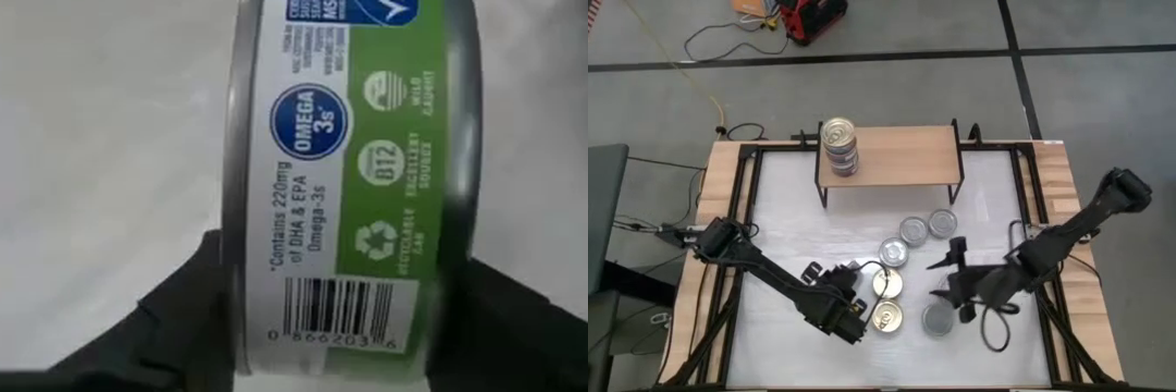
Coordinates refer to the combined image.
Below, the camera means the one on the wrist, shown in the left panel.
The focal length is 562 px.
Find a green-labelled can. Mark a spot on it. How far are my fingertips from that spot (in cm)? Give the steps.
Where the fingertips would meet: at (322, 264), depth ~ 11.0 cm
Green-labelled can: at (352, 144), depth ~ 7.1 cm
Ahead = object depth - fingertip depth = 7.1 - 11.0 = -3.9 cm
Right of the fingertips ~ 0.0 cm
Down from the fingertips ~ -2.2 cm
Straight-line distance = sqrt(ahead**2 + right**2 + down**2) = sqrt((-3.9)**2 + 0.0**2 + (-2.2)**2) = 4.5 cm
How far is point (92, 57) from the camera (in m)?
0.190
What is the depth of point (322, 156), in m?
0.071
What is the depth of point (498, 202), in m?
0.149
